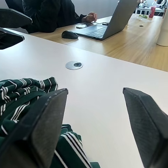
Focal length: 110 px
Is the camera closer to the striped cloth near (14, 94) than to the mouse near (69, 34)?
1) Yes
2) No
1

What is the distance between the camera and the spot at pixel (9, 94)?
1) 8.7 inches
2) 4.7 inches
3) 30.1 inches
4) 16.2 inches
1

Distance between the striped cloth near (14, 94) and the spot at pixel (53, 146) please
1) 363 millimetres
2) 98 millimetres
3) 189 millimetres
3

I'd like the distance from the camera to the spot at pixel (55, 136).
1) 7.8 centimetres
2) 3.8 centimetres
1

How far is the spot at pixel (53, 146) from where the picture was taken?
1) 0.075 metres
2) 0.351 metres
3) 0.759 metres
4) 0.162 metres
1

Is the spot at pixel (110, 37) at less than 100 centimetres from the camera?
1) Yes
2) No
1

